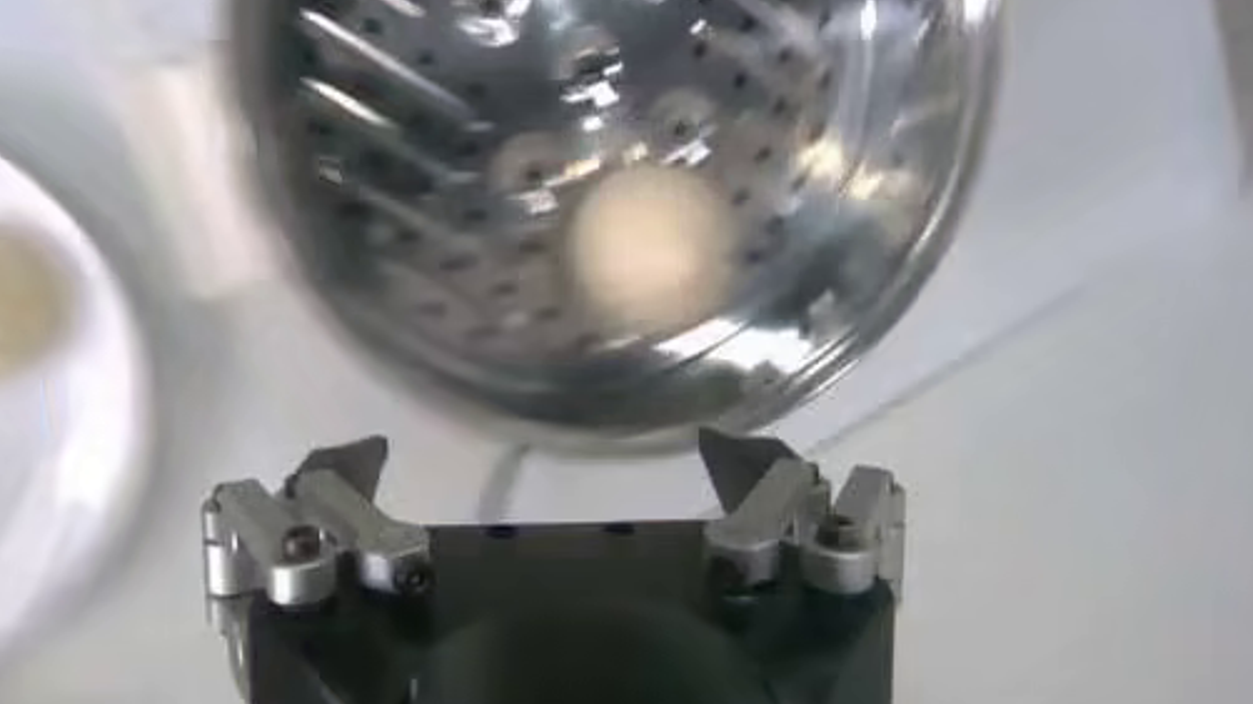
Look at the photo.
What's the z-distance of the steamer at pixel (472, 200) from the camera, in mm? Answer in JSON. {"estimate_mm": 358}
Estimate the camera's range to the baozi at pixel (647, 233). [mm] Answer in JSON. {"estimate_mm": 347}
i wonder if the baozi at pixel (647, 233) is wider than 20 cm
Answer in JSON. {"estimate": false}
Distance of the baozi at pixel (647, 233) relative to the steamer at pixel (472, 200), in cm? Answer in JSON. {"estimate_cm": 7.6}
